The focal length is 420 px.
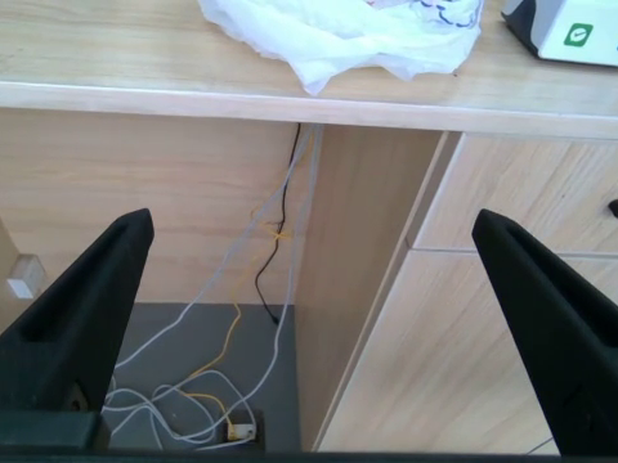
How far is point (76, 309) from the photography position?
8.6cm

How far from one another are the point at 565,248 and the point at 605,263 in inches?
2.50

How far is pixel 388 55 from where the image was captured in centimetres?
27.6

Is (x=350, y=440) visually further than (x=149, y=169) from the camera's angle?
No

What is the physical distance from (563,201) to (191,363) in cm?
98.6

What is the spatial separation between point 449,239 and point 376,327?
164 mm

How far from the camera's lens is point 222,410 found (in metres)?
1.046

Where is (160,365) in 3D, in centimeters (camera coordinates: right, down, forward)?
(-39.9, 36.3, 110.0)

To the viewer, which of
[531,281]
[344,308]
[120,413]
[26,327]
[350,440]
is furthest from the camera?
[120,413]

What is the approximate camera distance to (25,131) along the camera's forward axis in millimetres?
814

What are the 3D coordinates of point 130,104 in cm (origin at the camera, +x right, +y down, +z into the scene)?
(-12.0, -8.5, 28.0)

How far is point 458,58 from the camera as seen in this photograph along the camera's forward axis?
0.998 ft

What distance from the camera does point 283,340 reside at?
1185 millimetres

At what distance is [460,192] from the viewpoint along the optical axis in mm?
371

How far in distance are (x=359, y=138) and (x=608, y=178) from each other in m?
0.289

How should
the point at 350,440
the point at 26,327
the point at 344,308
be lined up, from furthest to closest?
the point at 350,440, the point at 344,308, the point at 26,327

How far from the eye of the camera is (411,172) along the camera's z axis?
1.332 ft

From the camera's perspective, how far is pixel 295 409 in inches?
42.26

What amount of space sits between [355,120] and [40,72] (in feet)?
0.721

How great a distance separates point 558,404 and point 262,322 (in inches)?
45.52

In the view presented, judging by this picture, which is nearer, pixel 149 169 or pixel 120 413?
pixel 149 169

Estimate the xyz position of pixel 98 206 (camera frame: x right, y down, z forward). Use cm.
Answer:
(-49.2, -5.7, 96.0)

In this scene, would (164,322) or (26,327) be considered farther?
(164,322)
